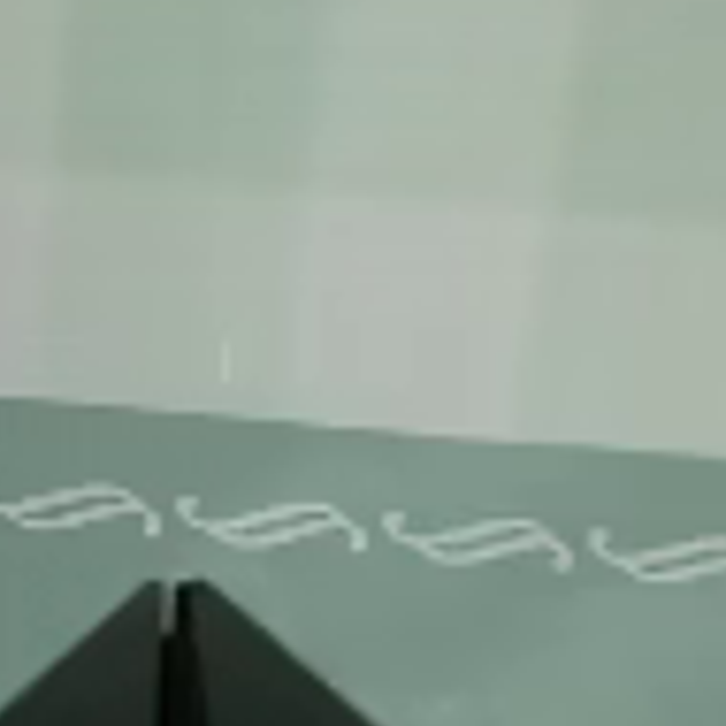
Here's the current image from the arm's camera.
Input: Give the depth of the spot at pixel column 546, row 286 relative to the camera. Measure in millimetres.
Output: The depth is 310 millimetres.
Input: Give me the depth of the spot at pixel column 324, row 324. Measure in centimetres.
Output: It's roughly 30.7 centimetres from the lens.
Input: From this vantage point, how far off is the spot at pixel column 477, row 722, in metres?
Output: The spot at pixel column 477, row 722 sits about 0.339 metres away.
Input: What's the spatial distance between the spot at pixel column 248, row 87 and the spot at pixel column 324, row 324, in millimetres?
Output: It's about 45 millimetres.
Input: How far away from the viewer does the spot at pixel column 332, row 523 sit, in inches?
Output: The camera is 12.6 inches from the spot at pixel column 332, row 523.
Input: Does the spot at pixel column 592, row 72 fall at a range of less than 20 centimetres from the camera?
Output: No.
